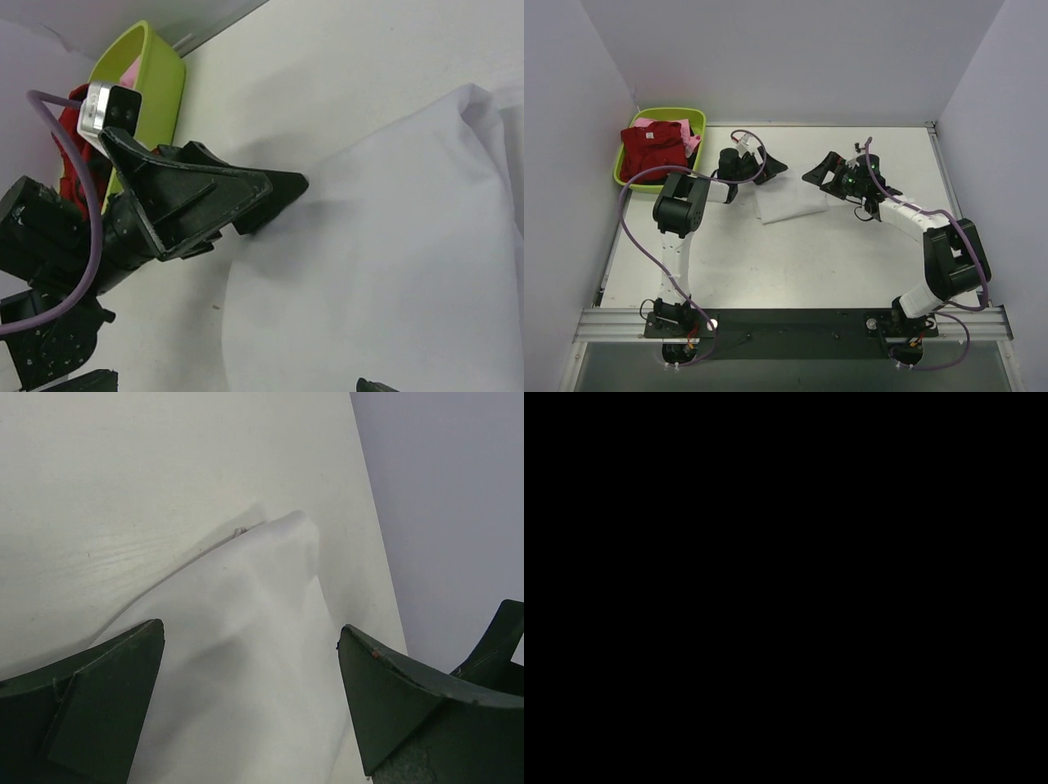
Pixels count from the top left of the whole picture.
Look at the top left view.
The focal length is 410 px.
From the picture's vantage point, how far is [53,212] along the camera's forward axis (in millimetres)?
267

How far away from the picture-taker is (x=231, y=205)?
0.803 ft

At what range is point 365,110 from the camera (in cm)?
29.2

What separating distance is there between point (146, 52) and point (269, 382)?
38.3 cm

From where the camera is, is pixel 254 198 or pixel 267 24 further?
pixel 267 24

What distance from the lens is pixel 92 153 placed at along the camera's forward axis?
20.09 inches

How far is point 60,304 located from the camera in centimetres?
26.3

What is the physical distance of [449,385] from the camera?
215 millimetres

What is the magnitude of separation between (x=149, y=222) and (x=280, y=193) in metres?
0.109

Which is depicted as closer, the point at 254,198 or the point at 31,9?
the point at 254,198

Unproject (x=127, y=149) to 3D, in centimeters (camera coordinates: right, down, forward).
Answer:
(-8.3, -2.9, 25.0)

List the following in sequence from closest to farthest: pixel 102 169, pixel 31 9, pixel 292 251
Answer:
1. pixel 292 251
2. pixel 102 169
3. pixel 31 9

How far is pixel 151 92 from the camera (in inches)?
18.90

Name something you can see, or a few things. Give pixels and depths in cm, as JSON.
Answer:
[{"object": "shirt", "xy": [405, 275], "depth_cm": 24.7}]

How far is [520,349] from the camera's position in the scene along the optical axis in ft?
0.645

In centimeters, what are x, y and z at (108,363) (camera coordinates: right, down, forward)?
(-20.6, 22.6, 53.4)

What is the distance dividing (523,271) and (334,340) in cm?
11.9

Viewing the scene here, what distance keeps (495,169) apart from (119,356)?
480 millimetres
